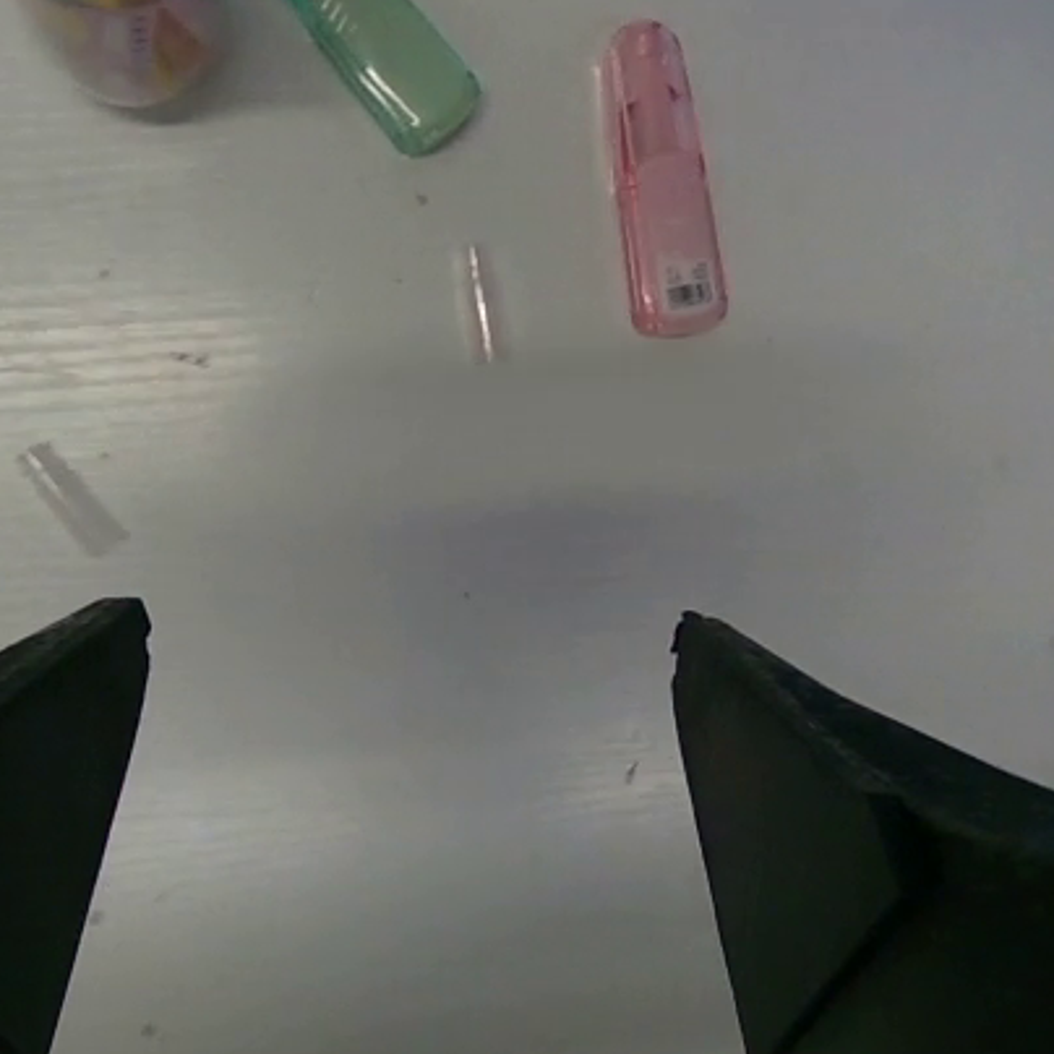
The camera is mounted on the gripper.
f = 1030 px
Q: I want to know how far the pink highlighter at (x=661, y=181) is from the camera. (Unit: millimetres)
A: Looks like 280 millimetres.
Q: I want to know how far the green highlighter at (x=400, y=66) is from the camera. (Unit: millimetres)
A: Looks like 265 millimetres.
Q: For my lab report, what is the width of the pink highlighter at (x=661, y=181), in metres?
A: 0.025 metres or so.
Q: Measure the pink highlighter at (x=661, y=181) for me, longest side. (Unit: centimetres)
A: About 8.5 centimetres, I think.
